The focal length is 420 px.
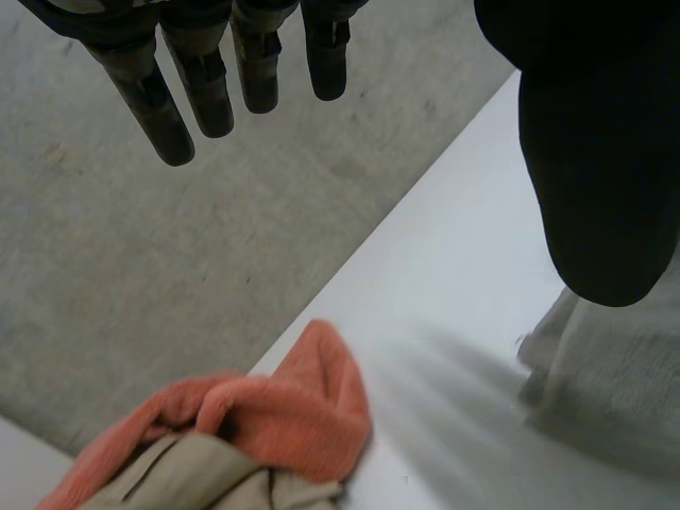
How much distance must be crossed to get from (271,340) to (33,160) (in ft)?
1.37

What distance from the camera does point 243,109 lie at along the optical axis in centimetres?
62.5

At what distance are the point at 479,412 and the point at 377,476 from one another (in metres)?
0.09

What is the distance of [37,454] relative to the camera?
57.2 centimetres

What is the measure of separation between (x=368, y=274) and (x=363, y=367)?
0.19 meters

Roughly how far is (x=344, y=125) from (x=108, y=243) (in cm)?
39.8

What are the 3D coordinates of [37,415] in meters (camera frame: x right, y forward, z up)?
(-0.435, 0.592, -0.226)

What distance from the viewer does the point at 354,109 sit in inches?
26.60

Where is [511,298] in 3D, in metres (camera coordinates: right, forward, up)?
(0.133, 0.325, -0.031)

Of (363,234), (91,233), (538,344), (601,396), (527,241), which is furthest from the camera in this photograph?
(363,234)

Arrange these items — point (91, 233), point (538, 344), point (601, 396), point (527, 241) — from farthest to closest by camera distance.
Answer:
1. point (91, 233)
2. point (527, 241)
3. point (538, 344)
4. point (601, 396)

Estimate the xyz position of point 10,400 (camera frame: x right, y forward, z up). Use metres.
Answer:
(-0.464, 0.580, -0.199)

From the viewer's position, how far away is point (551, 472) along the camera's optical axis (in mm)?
213

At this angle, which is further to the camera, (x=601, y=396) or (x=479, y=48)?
(x=479, y=48)

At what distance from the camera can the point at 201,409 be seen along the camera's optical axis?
288 mm

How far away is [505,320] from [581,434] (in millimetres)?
108

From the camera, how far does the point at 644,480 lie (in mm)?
182

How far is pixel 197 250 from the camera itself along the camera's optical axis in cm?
63.0

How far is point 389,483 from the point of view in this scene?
284 millimetres

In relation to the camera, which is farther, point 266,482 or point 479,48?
point 479,48

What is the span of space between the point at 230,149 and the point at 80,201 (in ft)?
0.72

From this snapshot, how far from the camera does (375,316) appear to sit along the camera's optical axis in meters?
0.47

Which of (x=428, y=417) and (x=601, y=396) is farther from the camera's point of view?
(x=428, y=417)
